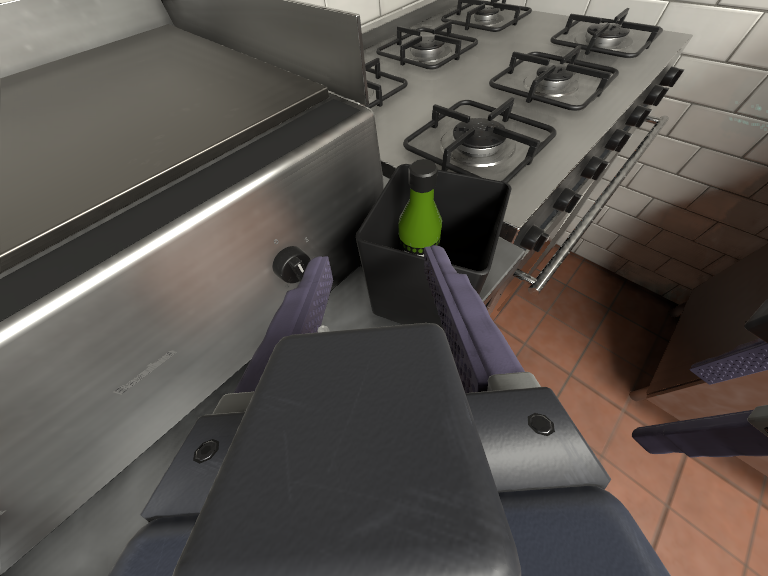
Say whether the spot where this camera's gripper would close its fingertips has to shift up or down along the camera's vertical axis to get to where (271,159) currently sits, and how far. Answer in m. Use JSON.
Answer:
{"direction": "up", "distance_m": 0.084}

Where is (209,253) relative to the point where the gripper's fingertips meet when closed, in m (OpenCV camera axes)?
(-0.124, -0.011, 0.036)

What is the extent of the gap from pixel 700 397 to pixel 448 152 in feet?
3.35

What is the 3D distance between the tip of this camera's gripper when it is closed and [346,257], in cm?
16.2

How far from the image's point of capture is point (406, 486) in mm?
28

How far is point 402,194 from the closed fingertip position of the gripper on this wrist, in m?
0.15

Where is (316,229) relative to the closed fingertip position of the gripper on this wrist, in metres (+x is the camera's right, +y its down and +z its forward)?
(-0.061, -0.042, 0.100)

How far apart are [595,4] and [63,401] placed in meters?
1.44

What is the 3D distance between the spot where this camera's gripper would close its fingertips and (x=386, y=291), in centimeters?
9.8

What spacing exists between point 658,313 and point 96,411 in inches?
69.88

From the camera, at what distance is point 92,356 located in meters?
0.18

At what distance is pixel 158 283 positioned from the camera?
0.19 meters

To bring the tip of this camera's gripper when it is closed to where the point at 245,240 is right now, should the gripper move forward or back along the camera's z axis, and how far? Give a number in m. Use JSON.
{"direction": "forward", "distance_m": 0.051}

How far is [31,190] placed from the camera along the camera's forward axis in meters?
0.20

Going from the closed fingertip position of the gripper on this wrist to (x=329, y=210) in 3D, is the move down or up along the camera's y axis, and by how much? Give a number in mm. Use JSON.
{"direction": "up", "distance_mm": 60}

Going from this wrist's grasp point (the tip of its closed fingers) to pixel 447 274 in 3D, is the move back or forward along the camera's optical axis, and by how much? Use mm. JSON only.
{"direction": "back", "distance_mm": 39}

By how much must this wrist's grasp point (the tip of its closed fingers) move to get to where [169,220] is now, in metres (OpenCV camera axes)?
(-0.137, -0.030, 0.015)

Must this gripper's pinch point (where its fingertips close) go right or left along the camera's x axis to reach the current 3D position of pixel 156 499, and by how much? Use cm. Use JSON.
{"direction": "left", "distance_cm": 3.7}

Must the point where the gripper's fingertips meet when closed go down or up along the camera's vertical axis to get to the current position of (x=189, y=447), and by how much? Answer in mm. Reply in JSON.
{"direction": "down", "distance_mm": 48}

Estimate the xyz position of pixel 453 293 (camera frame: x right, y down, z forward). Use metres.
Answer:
(0.029, 0.002, 0.116)
